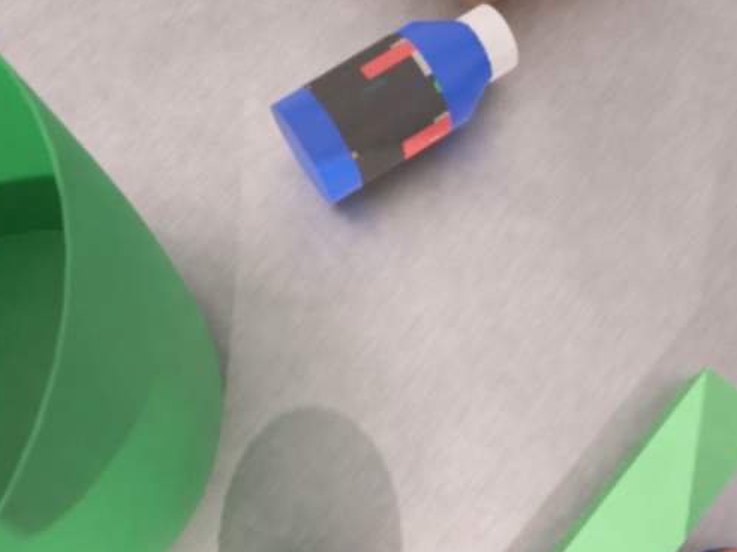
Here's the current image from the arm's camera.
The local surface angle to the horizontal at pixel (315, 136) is 20°.
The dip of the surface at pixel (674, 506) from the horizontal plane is 0°.
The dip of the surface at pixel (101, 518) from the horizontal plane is 88°.
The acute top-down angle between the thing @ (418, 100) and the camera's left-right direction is 33°.
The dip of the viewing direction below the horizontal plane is 71°.
